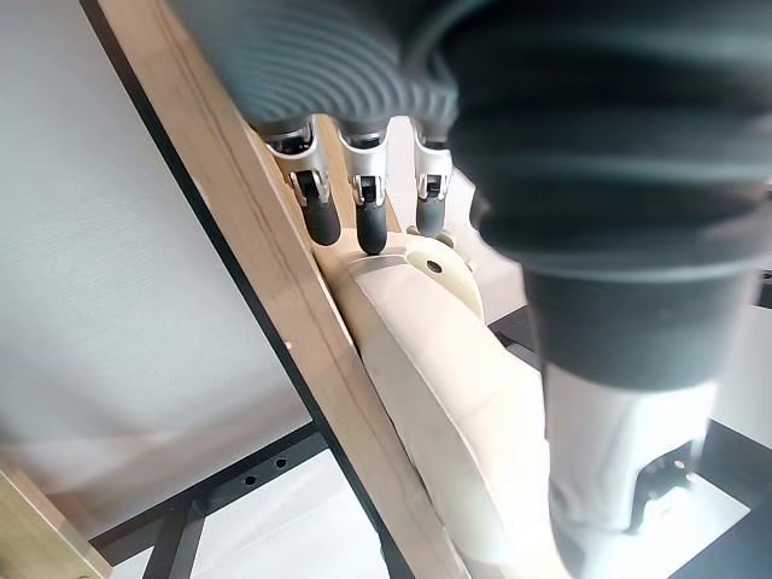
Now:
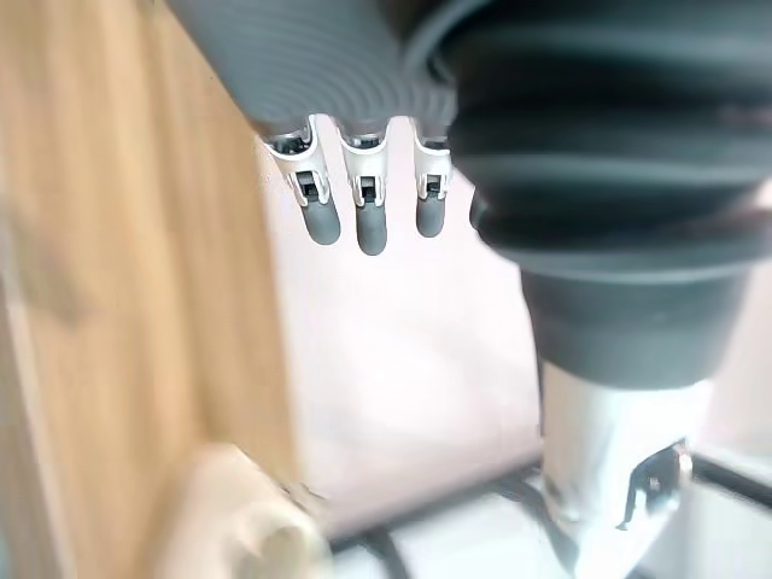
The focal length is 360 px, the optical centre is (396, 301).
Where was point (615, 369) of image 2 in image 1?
on the gripper
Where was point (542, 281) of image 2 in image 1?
on the gripper
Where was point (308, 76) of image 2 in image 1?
on the gripper
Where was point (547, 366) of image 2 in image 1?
on the gripper
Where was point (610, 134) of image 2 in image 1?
on the gripper
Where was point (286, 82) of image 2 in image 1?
on the gripper
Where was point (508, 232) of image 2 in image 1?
on the gripper
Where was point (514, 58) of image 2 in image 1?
on the gripper
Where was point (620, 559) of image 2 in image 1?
on the gripper
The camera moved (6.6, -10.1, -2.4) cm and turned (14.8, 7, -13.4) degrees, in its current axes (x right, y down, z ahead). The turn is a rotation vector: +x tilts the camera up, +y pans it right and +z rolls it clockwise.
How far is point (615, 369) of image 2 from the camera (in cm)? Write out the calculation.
In image 1: it moves with the camera, so can't triangulate
Estimated depth ≈ 6.5 cm
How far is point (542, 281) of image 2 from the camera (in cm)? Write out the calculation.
In image 1: it moves with the camera, so can't triangulate
Estimated depth ≈ 6.7 cm
